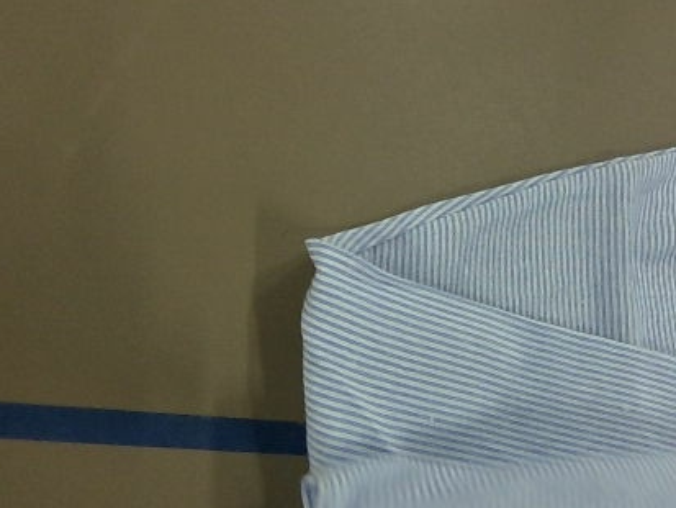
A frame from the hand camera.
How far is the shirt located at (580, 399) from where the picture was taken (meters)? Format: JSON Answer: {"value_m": 0.262}
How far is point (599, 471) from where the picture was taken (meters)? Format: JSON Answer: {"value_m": 0.255}
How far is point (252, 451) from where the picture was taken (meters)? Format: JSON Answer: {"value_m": 0.232}
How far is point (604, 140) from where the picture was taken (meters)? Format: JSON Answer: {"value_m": 0.288}
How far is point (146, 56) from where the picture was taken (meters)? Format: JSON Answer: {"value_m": 0.242}
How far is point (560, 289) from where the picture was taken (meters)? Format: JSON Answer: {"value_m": 0.272}
